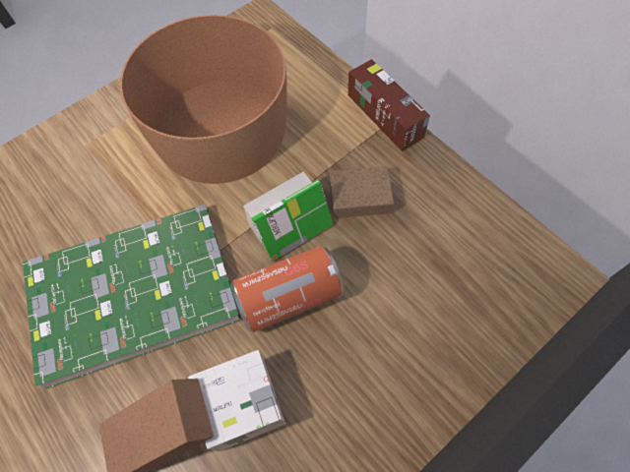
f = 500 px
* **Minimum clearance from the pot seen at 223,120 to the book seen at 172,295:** 4.1cm
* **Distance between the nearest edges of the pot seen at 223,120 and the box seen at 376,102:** 9.7cm
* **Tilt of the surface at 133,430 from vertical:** 58°
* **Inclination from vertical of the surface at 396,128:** 1°
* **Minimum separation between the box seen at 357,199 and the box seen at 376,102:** 4.8cm
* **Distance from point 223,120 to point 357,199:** 24.9cm
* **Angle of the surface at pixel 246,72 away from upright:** 8°
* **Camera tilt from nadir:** 26°
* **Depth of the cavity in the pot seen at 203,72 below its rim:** 11.2cm
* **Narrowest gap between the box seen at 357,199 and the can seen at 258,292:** 6.2cm
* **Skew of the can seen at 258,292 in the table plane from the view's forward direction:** 70°
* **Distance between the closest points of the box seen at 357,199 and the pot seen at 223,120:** 8.6cm
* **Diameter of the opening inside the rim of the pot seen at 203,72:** 20.8cm
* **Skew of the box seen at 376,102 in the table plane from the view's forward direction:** 32°
